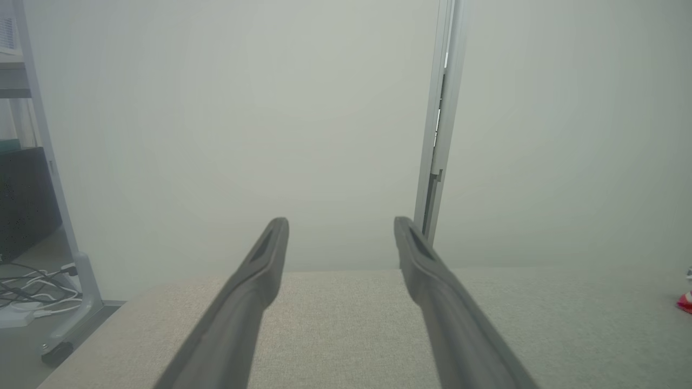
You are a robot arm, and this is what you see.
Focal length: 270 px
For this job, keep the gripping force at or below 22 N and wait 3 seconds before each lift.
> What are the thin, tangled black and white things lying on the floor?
Cables
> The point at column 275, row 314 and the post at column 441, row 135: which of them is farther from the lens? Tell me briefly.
The post at column 441, row 135 sits farther back.
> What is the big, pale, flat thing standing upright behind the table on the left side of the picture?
A partition panel
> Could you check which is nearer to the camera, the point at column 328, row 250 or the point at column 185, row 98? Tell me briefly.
I'd say the point at column 185, row 98.
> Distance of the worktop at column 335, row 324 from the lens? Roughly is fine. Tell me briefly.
I'd say 0.32m.
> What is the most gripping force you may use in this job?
I may use a gripping force of at most 22 N.
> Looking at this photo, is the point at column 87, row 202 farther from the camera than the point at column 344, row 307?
Yes.
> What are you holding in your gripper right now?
Nothing, the gripper is empty
